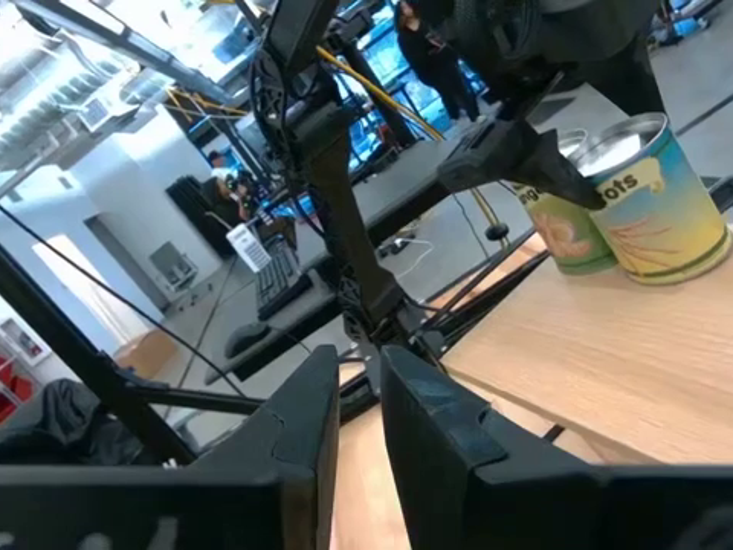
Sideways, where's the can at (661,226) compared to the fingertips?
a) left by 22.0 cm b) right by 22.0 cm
b
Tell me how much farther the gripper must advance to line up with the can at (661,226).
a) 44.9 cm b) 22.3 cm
b
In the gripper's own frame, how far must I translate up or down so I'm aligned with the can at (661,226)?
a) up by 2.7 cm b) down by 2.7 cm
b
